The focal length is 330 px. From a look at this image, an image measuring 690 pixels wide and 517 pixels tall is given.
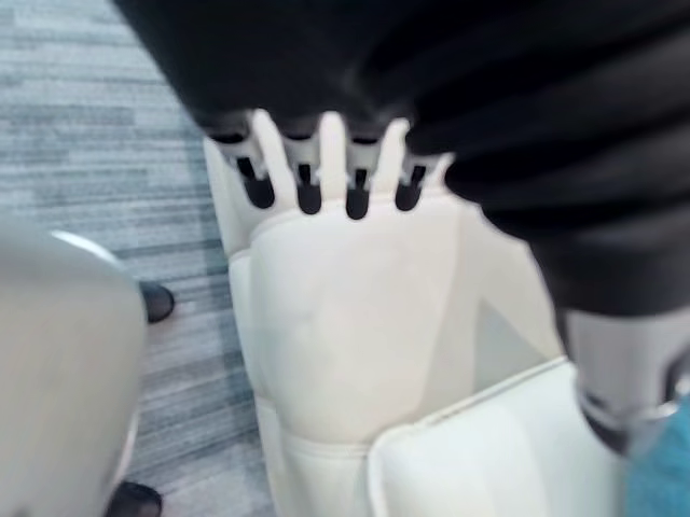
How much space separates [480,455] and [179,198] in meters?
0.574

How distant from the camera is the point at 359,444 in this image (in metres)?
0.243

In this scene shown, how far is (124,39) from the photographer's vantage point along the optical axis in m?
0.557

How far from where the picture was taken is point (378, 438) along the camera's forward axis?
246 millimetres

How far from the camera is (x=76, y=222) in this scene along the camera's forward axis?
0.503m

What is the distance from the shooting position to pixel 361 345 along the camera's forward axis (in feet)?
0.830

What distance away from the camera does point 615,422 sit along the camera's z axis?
4.37 inches

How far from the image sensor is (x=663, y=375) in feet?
0.290

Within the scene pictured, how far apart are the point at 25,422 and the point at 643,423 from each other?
23.7cm

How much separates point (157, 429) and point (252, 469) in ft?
0.552

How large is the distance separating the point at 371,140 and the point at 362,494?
0.221m

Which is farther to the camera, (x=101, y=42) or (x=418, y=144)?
(x=101, y=42)

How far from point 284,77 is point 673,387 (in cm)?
13.2

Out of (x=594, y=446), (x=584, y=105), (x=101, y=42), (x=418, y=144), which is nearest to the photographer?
(x=584, y=105)

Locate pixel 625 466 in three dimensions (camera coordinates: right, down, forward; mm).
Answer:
(192, 140, 228)

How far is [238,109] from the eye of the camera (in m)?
0.077

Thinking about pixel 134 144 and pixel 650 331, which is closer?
pixel 650 331

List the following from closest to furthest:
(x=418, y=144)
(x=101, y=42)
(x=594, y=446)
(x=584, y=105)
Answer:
(x=584, y=105), (x=418, y=144), (x=594, y=446), (x=101, y=42)

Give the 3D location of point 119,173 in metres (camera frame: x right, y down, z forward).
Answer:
(-0.384, -0.156, 0.534)

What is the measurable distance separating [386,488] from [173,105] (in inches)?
26.00

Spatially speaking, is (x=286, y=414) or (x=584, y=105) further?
(x=286, y=414)

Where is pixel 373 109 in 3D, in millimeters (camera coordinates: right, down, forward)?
(4, -34, 69)

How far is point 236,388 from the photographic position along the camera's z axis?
561 millimetres
